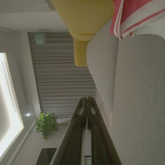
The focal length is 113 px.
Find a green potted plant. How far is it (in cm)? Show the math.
Location: (46, 123)
Endpoints: (35, 125), (57, 124)
Span in the image = √((57 − 35)² + (125 − 124)²) = 22 px
True span ≈ 64.6 cm
Distance from the camera = focal length × true span / span in the image = 113 × 64.6 / 22 = 331.8 cm
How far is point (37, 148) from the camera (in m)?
2.975
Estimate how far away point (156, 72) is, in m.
0.178
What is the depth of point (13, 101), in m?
3.039
